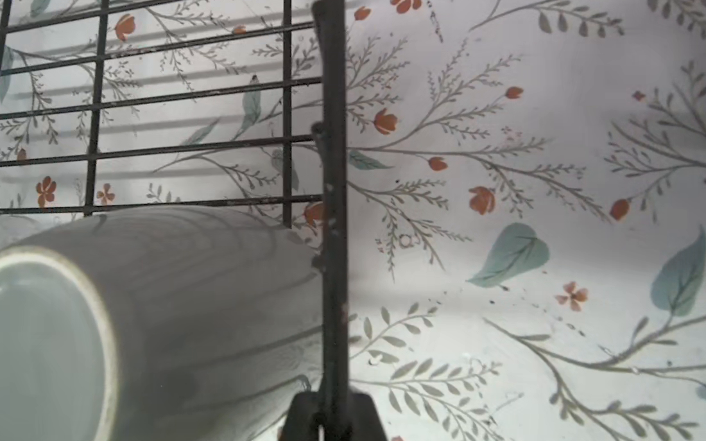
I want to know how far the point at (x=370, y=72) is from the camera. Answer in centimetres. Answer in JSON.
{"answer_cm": 20.8}
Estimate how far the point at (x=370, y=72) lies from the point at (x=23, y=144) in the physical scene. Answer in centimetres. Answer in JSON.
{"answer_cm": 22.5}
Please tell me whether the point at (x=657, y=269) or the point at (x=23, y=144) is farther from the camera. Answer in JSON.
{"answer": "point at (x=23, y=144)"}
